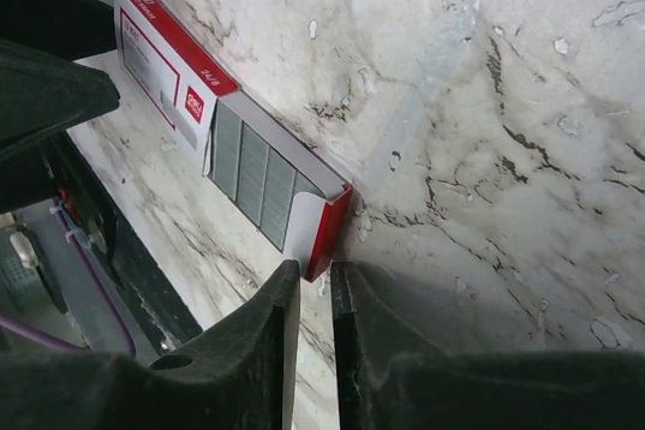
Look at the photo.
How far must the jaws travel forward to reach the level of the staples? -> approx. 2.5 cm
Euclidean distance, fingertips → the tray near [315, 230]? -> approx. 1.6 cm
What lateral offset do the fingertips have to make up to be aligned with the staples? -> left by 1.8 cm
